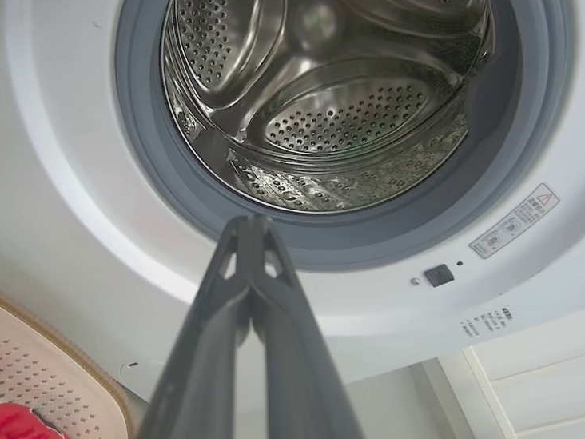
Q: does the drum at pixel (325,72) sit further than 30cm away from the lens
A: Yes
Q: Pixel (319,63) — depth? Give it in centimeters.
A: 66.5
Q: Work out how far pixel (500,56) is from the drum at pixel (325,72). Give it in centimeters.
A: 39.0
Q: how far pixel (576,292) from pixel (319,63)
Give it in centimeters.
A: 48.3
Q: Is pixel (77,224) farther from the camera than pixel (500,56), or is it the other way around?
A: pixel (77,224)
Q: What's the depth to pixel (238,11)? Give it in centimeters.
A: 62.5
